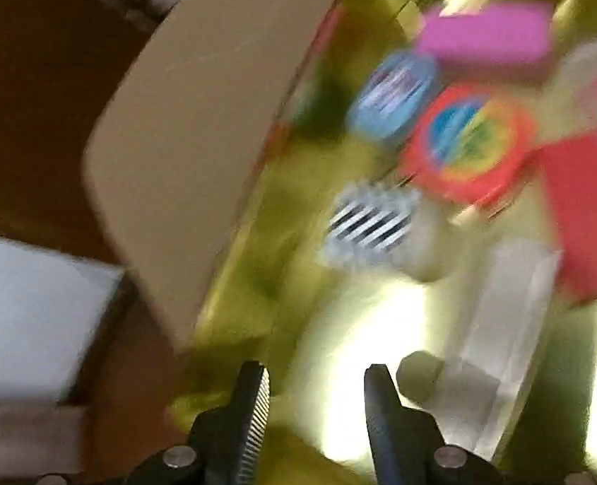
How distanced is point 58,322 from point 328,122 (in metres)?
1.239

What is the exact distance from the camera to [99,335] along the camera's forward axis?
1.279 metres

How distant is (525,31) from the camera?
147 mm

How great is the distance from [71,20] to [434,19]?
751 millimetres

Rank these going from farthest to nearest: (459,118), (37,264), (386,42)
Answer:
1. (37,264)
2. (386,42)
3. (459,118)

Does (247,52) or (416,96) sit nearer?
(416,96)

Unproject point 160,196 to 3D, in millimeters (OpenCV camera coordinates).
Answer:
(-95, -31, 289)

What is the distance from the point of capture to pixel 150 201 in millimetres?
295

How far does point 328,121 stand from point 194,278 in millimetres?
124

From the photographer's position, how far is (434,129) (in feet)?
0.521

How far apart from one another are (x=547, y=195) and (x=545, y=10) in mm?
84

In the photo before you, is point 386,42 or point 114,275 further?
point 114,275

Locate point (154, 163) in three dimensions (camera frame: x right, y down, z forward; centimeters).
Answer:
(-10.6, -5.8, 30.4)

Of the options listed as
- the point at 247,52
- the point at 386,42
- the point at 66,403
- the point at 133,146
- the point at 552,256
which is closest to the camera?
the point at 552,256

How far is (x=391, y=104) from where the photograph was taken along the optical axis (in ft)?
0.548

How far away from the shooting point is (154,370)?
120.5 cm

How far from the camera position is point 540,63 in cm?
14.8

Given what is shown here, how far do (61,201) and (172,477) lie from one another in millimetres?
1008

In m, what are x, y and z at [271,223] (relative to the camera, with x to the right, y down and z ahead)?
(-0.011, -0.008, 0.174)

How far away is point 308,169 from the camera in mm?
178

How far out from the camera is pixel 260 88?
0.848 ft

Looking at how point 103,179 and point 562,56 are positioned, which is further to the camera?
point 103,179

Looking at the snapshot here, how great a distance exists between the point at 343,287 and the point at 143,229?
16.6 centimetres
